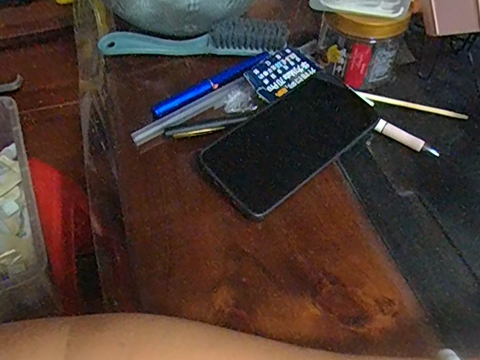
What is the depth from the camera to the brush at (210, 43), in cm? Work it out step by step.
Edge pixels: (101, 37), (288, 37)
Actual span across the view ≈ 20.5 cm
Apparent span = 288 - 101 = 187 px
Focal length ≈ 440 px
Distance = focal length * actual span / apparent span = 440 * 20.5 / 187 = 48.2 cm
